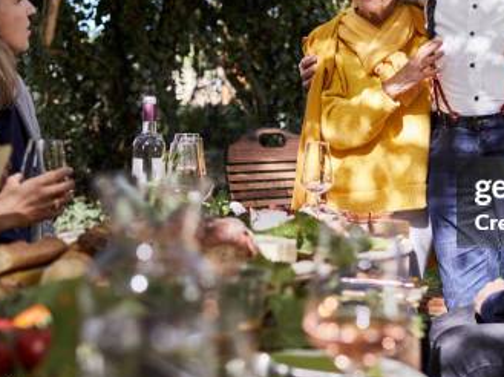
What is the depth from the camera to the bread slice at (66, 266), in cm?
173.4
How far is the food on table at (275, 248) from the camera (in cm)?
214.8
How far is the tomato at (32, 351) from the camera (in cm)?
122.0
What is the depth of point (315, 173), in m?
2.65
